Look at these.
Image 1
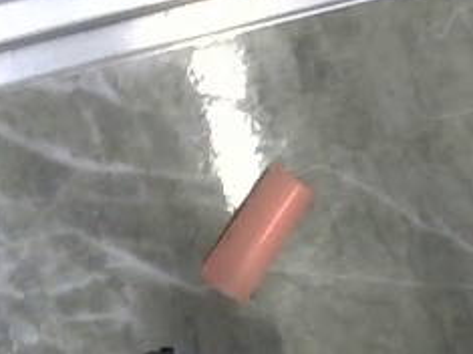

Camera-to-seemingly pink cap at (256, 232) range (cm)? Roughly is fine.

18 cm.

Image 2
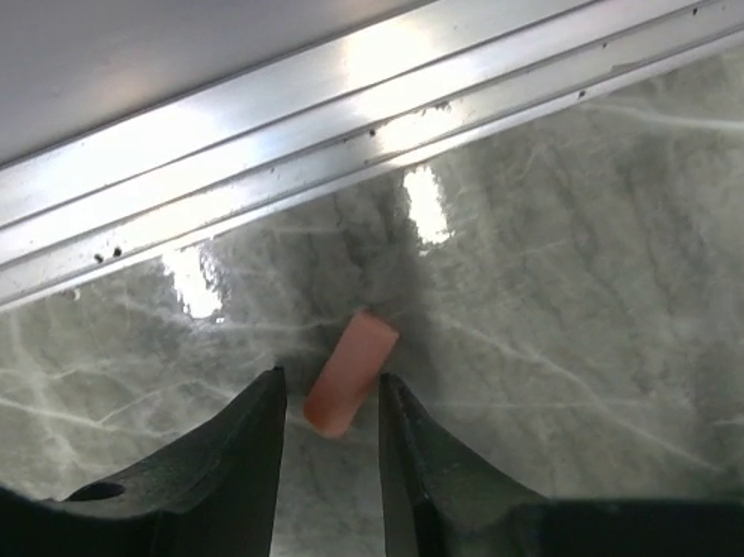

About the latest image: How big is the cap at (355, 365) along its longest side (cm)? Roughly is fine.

3 cm.

